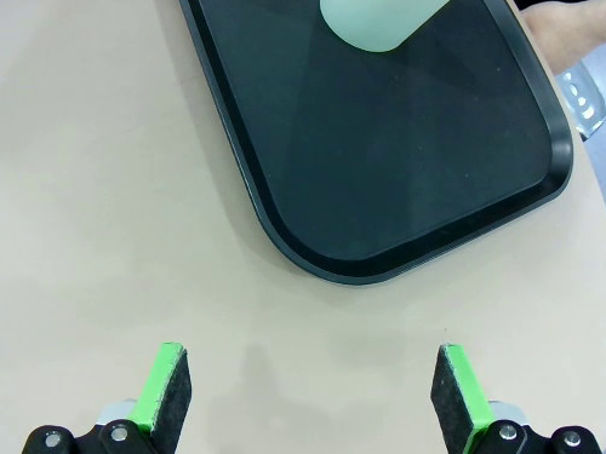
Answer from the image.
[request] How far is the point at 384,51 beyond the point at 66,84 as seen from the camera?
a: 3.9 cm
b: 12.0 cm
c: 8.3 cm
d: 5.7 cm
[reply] d: 5.7 cm
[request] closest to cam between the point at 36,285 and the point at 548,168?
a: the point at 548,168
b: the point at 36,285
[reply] b: the point at 36,285
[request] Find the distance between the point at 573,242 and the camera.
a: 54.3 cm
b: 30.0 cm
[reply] b: 30.0 cm
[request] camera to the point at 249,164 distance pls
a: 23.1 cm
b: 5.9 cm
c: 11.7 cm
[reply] a: 23.1 cm
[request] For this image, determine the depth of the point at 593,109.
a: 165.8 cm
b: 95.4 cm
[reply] b: 95.4 cm
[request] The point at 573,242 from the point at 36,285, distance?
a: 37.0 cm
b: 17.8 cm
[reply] a: 37.0 cm
